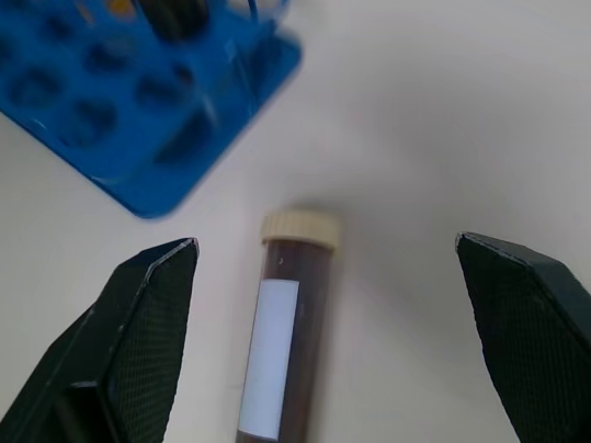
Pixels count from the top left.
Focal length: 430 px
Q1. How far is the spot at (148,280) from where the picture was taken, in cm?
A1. 7.3 centimetres

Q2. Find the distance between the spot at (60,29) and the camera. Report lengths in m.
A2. 0.215 metres

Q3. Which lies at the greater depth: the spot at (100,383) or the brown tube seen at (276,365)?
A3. The brown tube seen at (276,365)

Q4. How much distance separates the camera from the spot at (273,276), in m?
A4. 0.182 metres

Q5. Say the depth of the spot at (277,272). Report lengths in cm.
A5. 18.1 centimetres

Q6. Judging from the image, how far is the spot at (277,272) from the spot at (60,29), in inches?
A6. 6.6 inches

